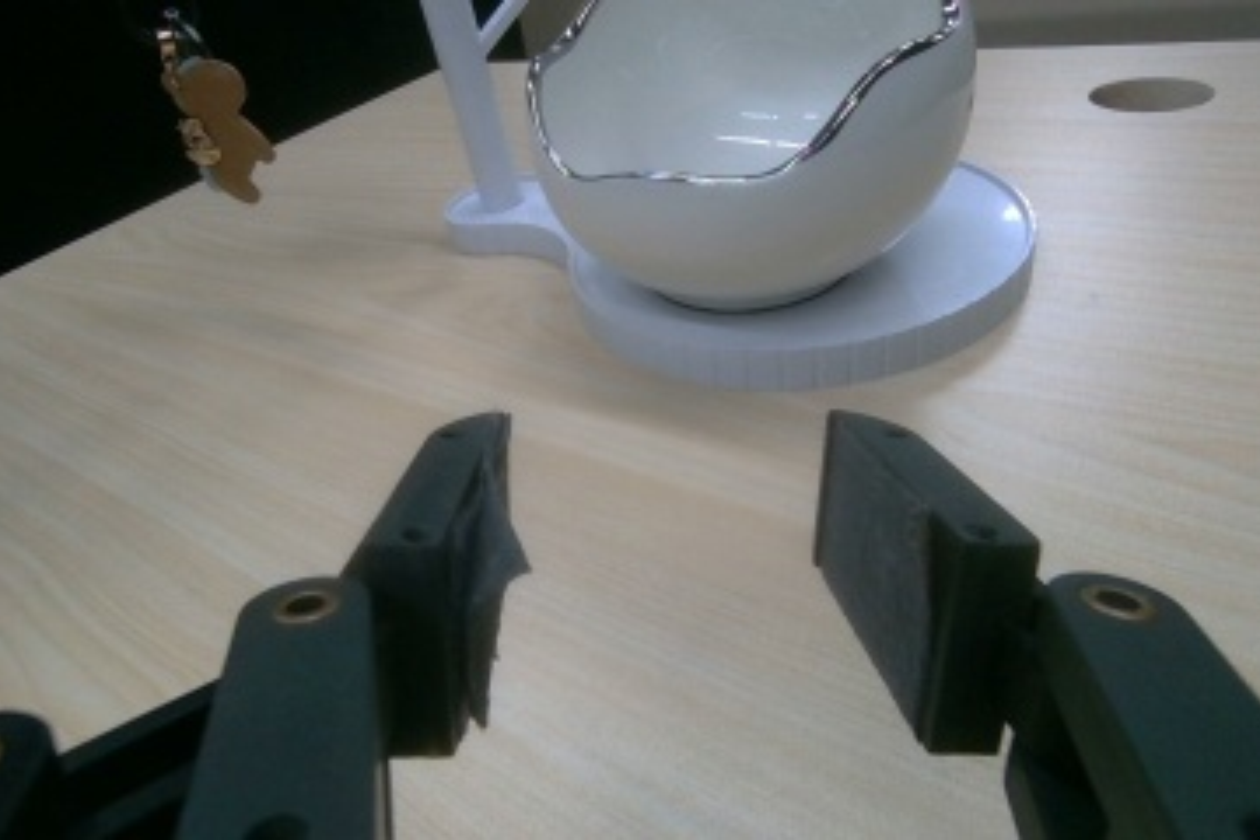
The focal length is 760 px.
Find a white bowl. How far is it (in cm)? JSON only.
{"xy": [750, 124], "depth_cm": 27.8}
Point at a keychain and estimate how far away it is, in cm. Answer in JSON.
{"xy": [229, 148], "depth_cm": 30.5}
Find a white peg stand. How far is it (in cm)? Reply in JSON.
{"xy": [936, 292], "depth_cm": 23.6}
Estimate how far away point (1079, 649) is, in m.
0.061
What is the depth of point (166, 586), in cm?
21.6
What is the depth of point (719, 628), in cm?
17.2
